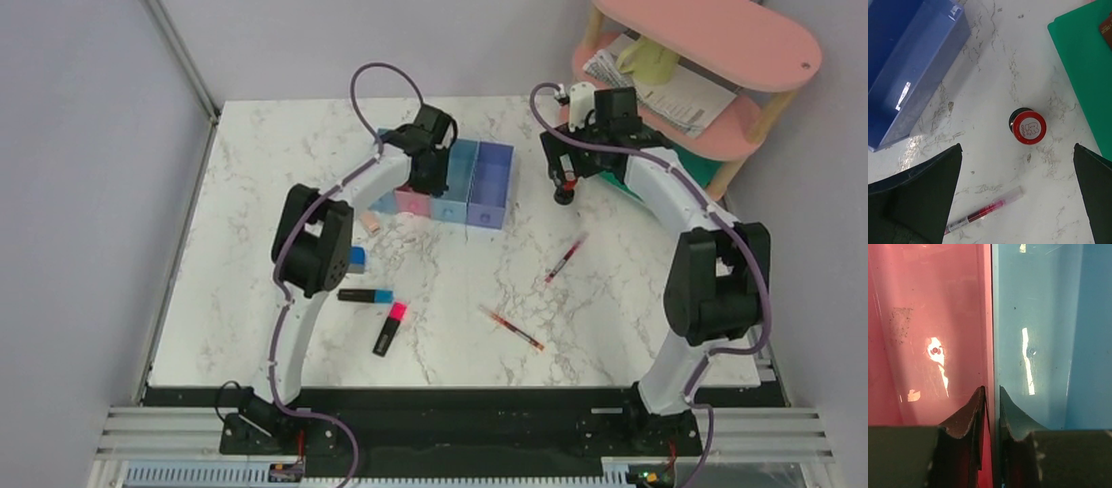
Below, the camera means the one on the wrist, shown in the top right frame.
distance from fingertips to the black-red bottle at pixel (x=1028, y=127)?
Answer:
Distance is 0.056 meters.
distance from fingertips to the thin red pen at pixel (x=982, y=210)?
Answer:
Distance is 0.171 meters.
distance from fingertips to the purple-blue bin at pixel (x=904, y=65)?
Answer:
Distance is 0.205 meters.
